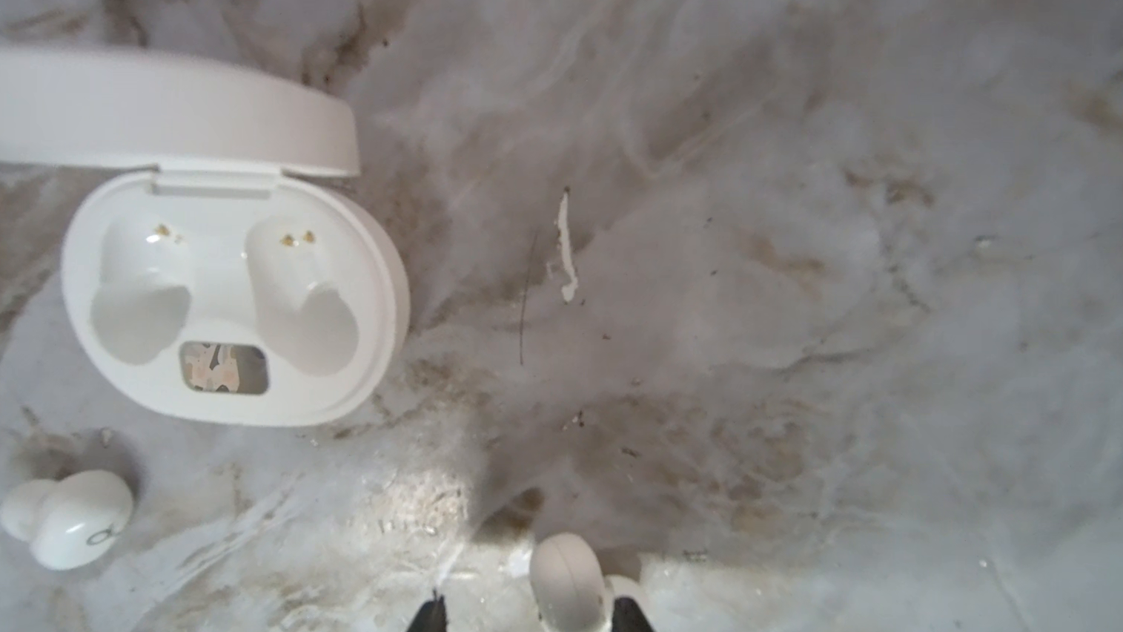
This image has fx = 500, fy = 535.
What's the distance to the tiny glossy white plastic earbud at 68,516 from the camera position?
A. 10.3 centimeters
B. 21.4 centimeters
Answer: A
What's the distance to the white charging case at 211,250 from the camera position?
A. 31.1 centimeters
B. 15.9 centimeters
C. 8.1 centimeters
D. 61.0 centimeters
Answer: C
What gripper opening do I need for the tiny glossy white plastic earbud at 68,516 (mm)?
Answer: 19 millimeters
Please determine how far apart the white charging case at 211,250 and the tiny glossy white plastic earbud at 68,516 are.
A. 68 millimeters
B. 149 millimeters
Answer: A
